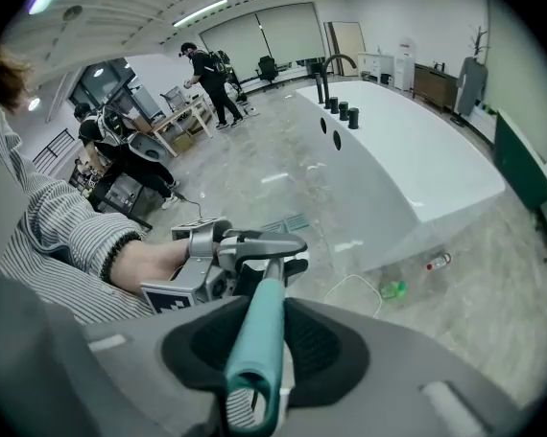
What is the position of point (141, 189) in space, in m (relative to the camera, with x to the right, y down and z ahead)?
(-1.758, -0.419, 1.514)

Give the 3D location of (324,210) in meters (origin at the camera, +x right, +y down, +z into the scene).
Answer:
(0.372, -0.061, 1.025)

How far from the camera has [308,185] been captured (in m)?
1.192

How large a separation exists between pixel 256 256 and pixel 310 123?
1279mm

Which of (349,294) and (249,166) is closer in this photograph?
(349,294)

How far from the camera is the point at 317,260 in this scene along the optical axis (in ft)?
2.806

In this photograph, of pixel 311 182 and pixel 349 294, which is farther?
pixel 311 182

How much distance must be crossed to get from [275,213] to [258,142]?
1234 millimetres

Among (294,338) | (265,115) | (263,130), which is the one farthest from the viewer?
(265,115)

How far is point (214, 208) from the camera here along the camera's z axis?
137.0cm

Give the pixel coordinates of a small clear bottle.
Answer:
[438,261]

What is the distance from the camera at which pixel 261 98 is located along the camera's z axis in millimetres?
3288

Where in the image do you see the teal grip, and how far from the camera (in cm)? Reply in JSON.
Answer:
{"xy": [258, 318], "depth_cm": 9.0}

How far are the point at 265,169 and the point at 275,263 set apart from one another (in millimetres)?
1430

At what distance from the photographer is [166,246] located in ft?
0.449

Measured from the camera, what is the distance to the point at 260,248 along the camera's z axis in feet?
0.553

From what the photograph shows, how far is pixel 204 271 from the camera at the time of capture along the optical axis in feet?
0.407

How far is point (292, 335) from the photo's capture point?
0.294 ft

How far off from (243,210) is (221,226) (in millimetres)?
1069
